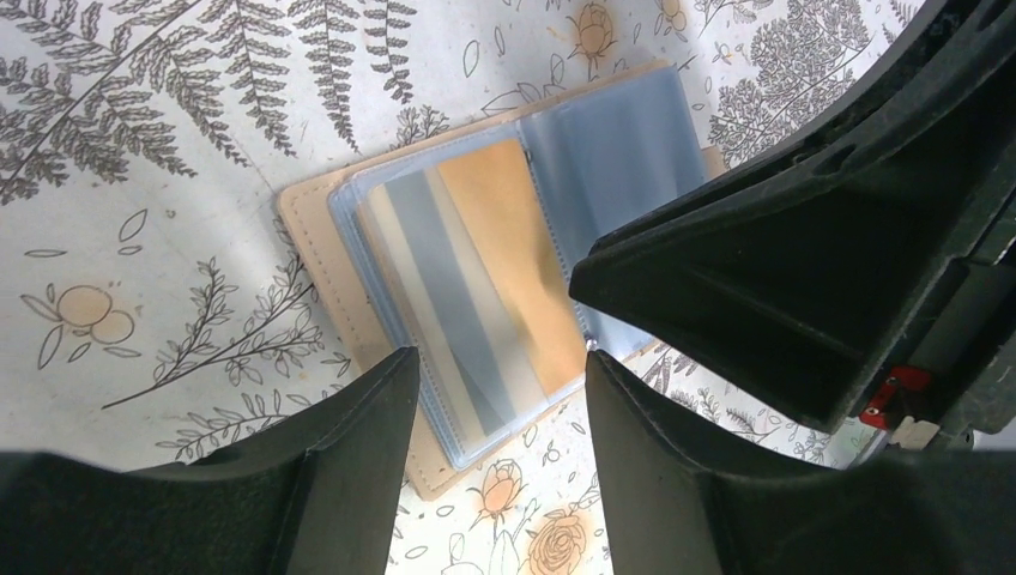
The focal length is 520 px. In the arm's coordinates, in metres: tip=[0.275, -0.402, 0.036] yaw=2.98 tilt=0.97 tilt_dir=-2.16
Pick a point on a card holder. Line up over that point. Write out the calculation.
Card holder: at (484, 206)
Where the gripper would land: (474, 350)
Error right in the picture ≈ 0.004 m
Error up in the picture ≈ 0.045 m
Picture right, in the arm's axes = (cos(yaw), sin(yaw)) = (cos(2.98), sin(2.98)) = (-0.987, 0.161)
Picture up, in the arm's axes = (-sin(yaw), cos(yaw)) = (-0.161, -0.987)
Move = error right × picture right + error up × picture up = 0.004 × (-0.987, 0.161) + 0.045 × (-0.161, -0.987) = (-0.011, -0.044) m
Goal = tip + move = (0.275, -0.402) + (-0.011, -0.044) = (0.264, -0.446) m
Distance to move = √((-0.011)² + (-0.044)²) = 0.045 m
Lined up already (within 0.02 m)? 0.045 ≥ 0.02, so no
